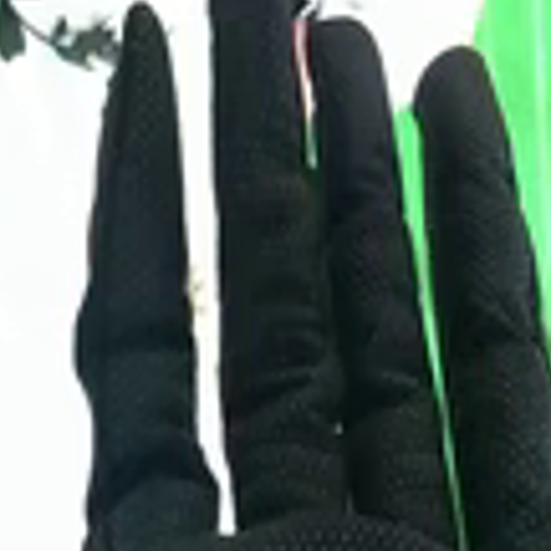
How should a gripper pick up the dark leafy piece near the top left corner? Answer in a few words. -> Gently, without crushing the leaves.
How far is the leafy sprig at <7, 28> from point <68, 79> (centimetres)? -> 3.9cm
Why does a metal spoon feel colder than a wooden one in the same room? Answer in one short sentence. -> Metal conducts heat away from your hand faster than wood does.
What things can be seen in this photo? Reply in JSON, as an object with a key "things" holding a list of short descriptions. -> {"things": ["black textured fingers", "dark leafy sprig", "bright green surface", "white background"]}
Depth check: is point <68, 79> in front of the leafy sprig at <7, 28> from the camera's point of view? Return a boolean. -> False
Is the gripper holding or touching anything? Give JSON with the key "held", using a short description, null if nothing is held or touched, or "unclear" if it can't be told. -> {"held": "unclear"}
